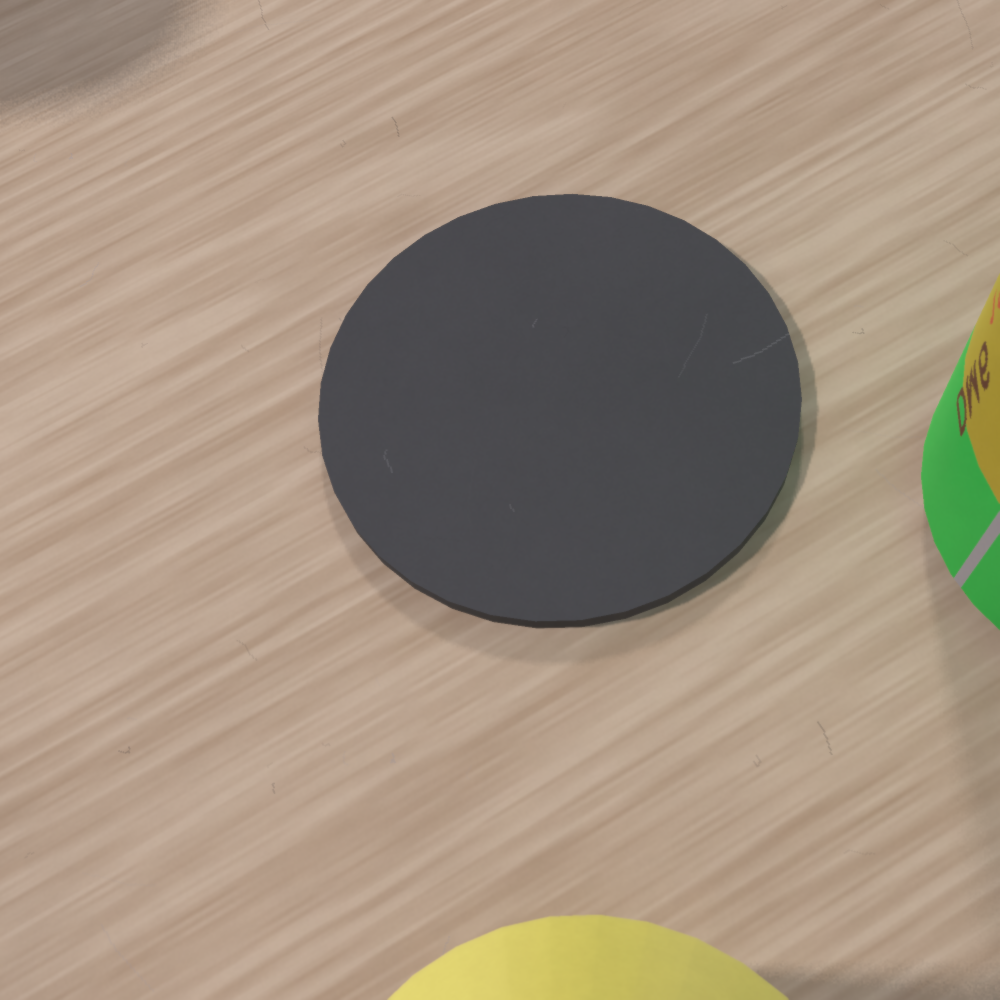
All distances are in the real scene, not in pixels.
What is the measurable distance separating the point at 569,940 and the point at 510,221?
0.16 metres

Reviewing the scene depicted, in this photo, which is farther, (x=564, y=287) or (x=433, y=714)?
(x=564, y=287)

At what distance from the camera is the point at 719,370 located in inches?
8.90

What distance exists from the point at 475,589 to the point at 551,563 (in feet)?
0.05

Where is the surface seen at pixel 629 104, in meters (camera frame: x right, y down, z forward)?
(0.027, -0.083, 0.258)

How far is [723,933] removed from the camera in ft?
0.63

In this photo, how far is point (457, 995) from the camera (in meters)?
0.11

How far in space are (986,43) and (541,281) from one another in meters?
0.11

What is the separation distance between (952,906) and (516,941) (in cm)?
10.4

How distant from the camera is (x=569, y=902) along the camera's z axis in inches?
7.69

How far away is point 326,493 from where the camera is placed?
0.751ft

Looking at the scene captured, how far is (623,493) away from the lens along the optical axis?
218 millimetres

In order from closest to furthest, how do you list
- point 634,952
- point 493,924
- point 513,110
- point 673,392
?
point 634,952 < point 493,924 < point 673,392 < point 513,110

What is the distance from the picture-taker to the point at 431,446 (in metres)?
0.23

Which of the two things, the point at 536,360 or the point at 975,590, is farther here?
the point at 536,360

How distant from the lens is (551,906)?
19.5 cm

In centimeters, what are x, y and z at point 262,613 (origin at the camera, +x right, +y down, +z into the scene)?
(-4.3, 2.0, 22.0)
